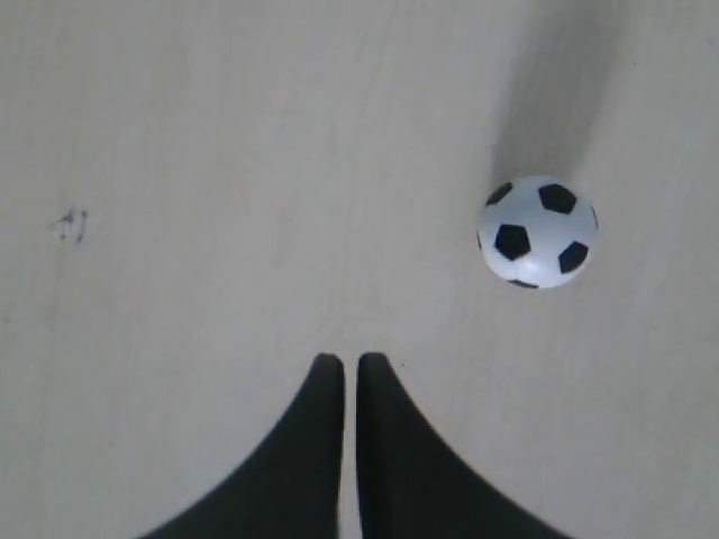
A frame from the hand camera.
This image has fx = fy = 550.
the ball width across: 3 centimeters.
